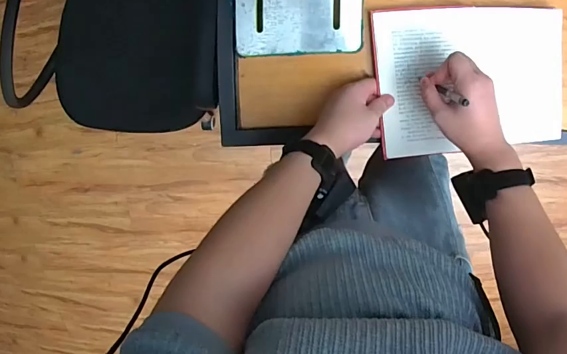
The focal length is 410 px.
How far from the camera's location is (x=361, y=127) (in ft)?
1.654

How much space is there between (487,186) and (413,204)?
147mm

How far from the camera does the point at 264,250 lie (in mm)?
379

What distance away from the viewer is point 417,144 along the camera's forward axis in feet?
1.877

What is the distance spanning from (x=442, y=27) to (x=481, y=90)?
0.137 m

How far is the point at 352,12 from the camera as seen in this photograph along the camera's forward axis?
50.6cm

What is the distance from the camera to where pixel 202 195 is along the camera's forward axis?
1.598 m

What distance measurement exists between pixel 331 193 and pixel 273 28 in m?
0.234

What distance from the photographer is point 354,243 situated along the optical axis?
0.417m

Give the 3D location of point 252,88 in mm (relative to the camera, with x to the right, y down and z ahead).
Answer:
(-49, -127, 590)

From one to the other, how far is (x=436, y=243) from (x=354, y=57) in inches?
11.26

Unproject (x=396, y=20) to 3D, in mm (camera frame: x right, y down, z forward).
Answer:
(144, -217, 516)

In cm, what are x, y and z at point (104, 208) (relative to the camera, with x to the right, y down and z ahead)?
(-79.9, 12.1, 166.8)

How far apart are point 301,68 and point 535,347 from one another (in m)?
0.466

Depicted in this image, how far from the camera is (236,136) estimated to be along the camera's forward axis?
62.1cm

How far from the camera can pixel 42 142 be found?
157.1 cm

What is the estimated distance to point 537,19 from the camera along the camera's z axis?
0.481m
